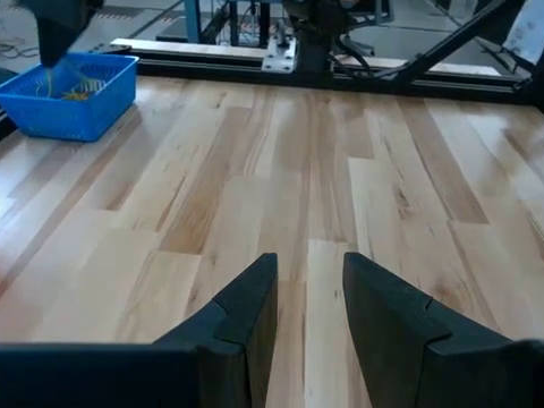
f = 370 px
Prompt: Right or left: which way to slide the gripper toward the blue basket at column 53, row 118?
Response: Left.

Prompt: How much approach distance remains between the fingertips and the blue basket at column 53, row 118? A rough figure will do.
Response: 32cm.

